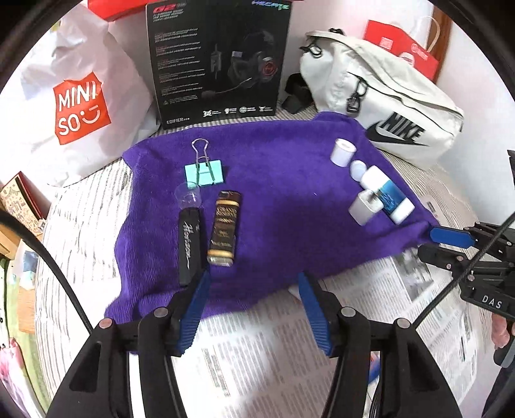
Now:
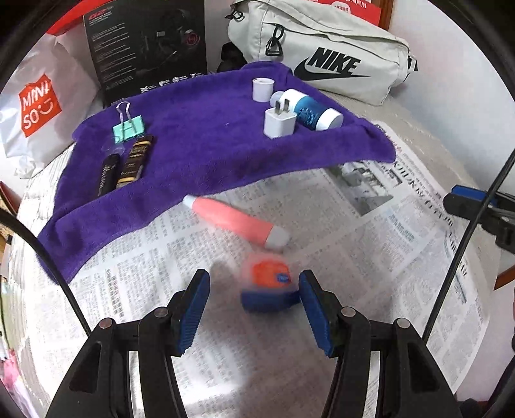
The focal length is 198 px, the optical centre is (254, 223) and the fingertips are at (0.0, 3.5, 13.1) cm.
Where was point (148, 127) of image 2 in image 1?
[226, 174]
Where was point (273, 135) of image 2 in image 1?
[361, 221]
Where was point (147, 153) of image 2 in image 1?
[237, 219]
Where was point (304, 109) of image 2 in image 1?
[386, 195]
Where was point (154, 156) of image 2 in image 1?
[244, 223]
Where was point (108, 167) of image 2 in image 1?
[190, 227]
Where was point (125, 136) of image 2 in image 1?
[200, 181]
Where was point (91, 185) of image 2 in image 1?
[167, 242]
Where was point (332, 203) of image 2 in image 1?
[396, 291]
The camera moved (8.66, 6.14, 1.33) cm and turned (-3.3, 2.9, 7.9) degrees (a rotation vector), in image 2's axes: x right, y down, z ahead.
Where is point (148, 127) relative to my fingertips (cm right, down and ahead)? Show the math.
In image 1: (226, 174)
Lens distortion: too large to triangulate
Estimated depth ≈ 21.4 cm
Right of the camera ≈ -14.1 cm
Down from the camera ≈ -12.9 cm
From the fingertips = (right, down, depth) − fingertips = (-14.1, -12.9, 21.4) − (0.0, 3.5, 13.1) = (-14.1, -16.4, 8.3) cm
Between the fingers? no
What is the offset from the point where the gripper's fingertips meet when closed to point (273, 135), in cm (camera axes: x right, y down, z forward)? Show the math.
In image 1: (361, 221)
Lens distortion: too large to triangulate
Estimated depth ≈ 19.4 cm
Right of the camera ≈ 2.0 cm
Down from the camera ≈ -9.3 cm
From the fingertips = (right, down, depth) − fingertips = (2.0, -9.3, 19.4) − (0.0, 3.5, 13.1) = (2.0, -12.8, 6.3) cm
Between the fingers? no
